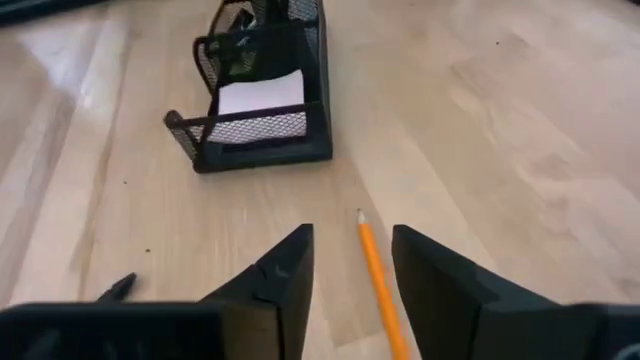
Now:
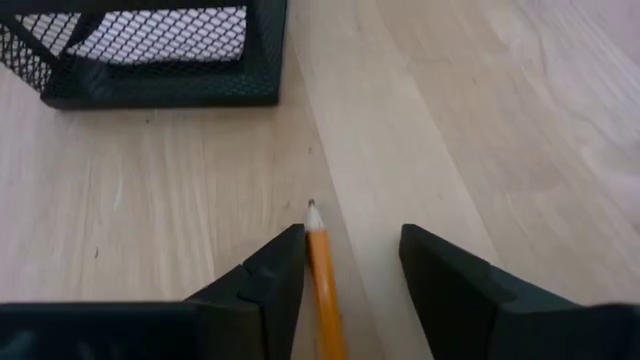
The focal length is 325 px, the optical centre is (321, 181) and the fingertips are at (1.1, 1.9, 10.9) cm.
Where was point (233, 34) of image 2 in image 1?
[297, 123]
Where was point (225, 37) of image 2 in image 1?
[293, 125]
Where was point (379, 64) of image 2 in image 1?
[390, 132]
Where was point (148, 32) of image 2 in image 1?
[247, 127]
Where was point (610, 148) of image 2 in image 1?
[532, 164]
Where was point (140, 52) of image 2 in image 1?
[245, 136]
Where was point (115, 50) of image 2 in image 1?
[231, 137]
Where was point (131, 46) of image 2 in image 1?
[239, 134]
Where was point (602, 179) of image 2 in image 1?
[529, 182]
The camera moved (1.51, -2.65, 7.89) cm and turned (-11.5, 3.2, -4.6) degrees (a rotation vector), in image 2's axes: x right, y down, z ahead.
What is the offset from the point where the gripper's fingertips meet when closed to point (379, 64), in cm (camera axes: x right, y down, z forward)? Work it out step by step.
Match in image 1: (390, 132)
Lens distortion: small
Corrected for the turn = (390, 132) rotated by (11.5, -3.2, 4.6) degrees = (381, 69)
Parallax in y = 69 − 64 = 5 px, too small to triangulate
Estimated depth ≈ 13.1 cm
Right of the camera = (x − centre x) × depth ÷ focal length = (379 − 321) × 13.1 ÷ 325 = 2.3 cm
Down from the camera = (y − centre y) × depth ÷ focal length = (64 − 181) × 13.1 ÷ 325 = -4.7 cm
Offset = (right, down, depth) − fingertips = (2.3, -4.7, 13.1) − (1.1, 1.9, 10.9) = (1.2, -6.6, 2.2) cm
Between the fingers? no
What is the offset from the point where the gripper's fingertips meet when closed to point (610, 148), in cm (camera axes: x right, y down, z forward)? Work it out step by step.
Match in image 1: (532, 164)
Lens distortion: small
Corrected for the turn = (532, 164) rotated by (11.5, -3.2, 4.6) degrees = (515, 115)
Parallax in x = 515 − 610 = -95 px
Pixels from centre = 515 − 321 = 194 px
Depth = (focal length × move right − pixels from centre × move ahead) ÷ parallax = (325 × 1.51 − 194 × 7.89) ÷ (-95) = (490.75 − 1530.66) ÷ (-95) = -1039.91 ÷ (-95) = 10.9 cm
Right of the camera = (x − centre x) × depth ÷ focal length = (610 − 321) × 10.9 ÷ 325 = 9.7 cm
Down from the camera = (y − centre y) × depth ÷ focal length = (148 − 181) × 10.9 ÷ 325 = -1.1 cm
Offset = (right, down, depth) − fingertips = (9.7, -1.1, 10.9) − (1.1, 1.9, 10.9) = (8.6, -3.0, 0.0) cm
Between the fingers? no
